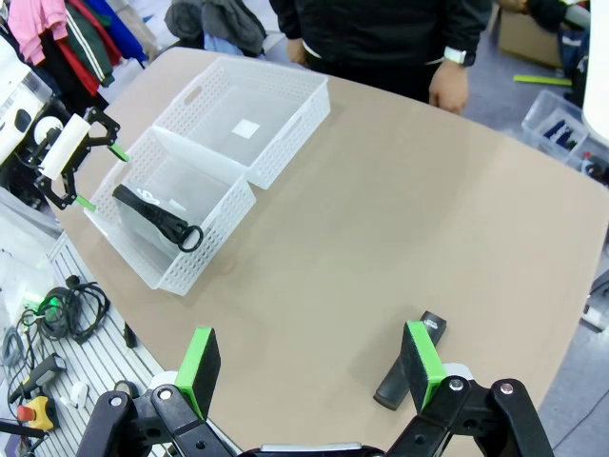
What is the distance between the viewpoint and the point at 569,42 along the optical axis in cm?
126.6

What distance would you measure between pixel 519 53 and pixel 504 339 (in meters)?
2.114

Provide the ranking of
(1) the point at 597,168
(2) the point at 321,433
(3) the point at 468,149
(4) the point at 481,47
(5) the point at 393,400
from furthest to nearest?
(4) the point at 481,47 → (1) the point at 597,168 → (3) the point at 468,149 → (2) the point at 321,433 → (5) the point at 393,400

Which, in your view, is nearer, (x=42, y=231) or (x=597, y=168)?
(x=597, y=168)

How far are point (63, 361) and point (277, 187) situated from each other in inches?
27.36

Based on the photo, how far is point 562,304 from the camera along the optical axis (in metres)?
0.351

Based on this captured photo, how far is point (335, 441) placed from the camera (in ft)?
1.192

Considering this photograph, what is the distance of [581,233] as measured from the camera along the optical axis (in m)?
0.378

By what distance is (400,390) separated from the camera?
35.4 centimetres

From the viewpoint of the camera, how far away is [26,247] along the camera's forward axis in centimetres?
141.6

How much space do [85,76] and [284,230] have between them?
5.470ft

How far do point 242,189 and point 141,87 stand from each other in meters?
0.643

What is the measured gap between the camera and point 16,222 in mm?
1491

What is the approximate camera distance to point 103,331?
0.694 m

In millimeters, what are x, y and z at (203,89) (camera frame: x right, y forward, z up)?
(-214, 664, 305)

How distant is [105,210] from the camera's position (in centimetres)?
60.3

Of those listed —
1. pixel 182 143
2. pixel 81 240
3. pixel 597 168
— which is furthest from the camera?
pixel 597 168

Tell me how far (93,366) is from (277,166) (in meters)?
0.619

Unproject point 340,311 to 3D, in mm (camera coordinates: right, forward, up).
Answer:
(45, 436, -98)

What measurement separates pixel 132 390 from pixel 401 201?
0.616m

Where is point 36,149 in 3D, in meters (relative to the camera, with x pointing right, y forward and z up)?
(-0.317, 0.313, 0.101)

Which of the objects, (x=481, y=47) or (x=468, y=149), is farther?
(x=481, y=47)
